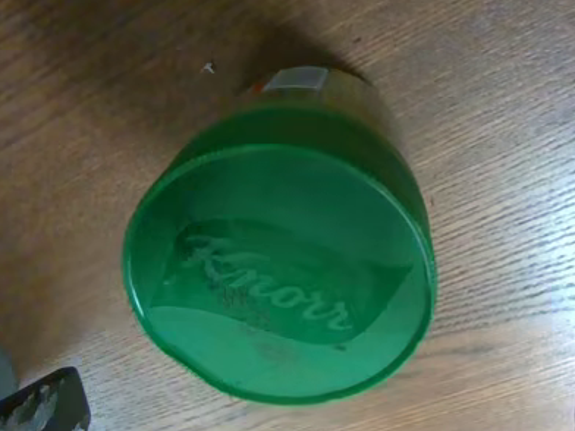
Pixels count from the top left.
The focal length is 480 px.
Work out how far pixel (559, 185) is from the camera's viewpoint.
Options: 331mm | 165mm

165mm

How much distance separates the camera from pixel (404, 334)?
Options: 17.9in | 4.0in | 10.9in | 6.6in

4.0in

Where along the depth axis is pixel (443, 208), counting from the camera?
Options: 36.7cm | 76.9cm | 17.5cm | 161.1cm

17.5cm

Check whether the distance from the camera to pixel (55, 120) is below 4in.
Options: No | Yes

No

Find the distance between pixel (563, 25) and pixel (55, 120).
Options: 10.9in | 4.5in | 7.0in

7.0in

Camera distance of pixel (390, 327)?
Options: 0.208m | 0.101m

0.101m

